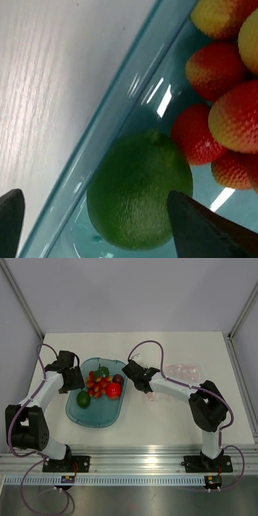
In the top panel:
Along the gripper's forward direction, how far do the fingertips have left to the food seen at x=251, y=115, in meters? about 0.032 m
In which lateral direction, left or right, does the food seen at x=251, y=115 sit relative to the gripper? right
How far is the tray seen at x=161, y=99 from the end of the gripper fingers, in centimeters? about 10.4 cm
